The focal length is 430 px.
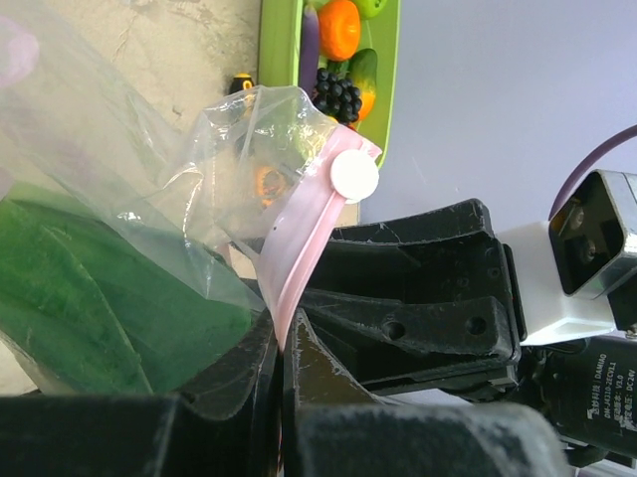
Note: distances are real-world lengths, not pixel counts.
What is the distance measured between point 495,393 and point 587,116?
24.76 inches

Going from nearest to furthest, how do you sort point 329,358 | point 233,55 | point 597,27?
1. point 329,358
2. point 233,55
3. point 597,27

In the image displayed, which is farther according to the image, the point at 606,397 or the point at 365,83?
the point at 365,83

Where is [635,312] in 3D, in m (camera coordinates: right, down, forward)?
(0.123, 0.029, 0.168)

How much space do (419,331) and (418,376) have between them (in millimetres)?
28

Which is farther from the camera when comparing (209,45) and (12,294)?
(209,45)

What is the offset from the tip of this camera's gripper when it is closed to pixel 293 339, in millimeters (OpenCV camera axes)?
(5, 0, -42)

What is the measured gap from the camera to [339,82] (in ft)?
2.102

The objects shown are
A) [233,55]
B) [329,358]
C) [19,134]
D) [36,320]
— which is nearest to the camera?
[329,358]

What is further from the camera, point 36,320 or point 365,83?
point 365,83

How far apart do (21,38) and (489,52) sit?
68.6 cm

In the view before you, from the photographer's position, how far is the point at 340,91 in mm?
636

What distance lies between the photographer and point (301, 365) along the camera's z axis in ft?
0.293

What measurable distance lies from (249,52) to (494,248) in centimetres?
45.7

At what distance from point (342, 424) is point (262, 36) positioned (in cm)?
58.8

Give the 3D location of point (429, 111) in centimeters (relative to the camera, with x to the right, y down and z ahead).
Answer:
(20.8, -23.9, 81.2)

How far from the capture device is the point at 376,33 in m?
0.714

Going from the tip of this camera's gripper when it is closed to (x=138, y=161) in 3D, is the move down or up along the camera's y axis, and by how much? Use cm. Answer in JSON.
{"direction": "up", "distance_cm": 8.8}

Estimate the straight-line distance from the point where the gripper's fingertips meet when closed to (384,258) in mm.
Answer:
76

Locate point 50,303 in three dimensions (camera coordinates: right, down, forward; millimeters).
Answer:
(-171, 42, 268)

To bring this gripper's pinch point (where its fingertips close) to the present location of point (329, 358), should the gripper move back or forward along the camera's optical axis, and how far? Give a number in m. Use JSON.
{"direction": "back", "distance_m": 0.053}

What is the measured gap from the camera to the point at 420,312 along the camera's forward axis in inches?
7.19

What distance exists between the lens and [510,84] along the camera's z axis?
0.729m

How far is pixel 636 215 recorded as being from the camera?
0.163 m

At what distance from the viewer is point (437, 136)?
2.656 feet

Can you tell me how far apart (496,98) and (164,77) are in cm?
55.9

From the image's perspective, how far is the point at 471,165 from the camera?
2.571 ft
